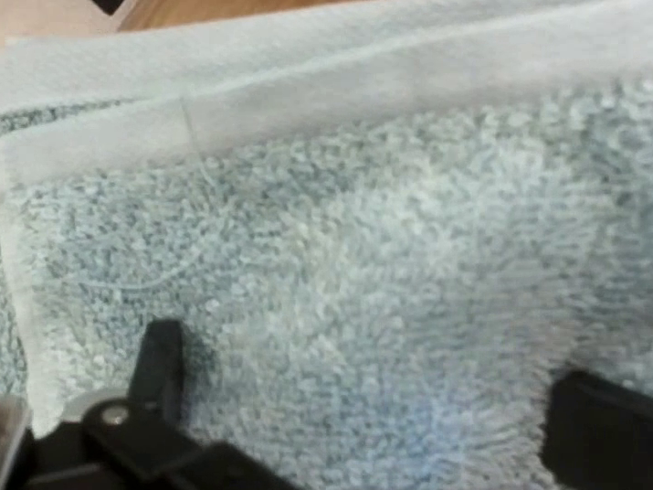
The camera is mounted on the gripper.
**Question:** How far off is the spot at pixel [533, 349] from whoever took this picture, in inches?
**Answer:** 5.8 inches

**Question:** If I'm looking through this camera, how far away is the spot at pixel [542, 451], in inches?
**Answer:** 5.7 inches

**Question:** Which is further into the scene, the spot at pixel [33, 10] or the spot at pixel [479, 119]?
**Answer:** the spot at pixel [33, 10]

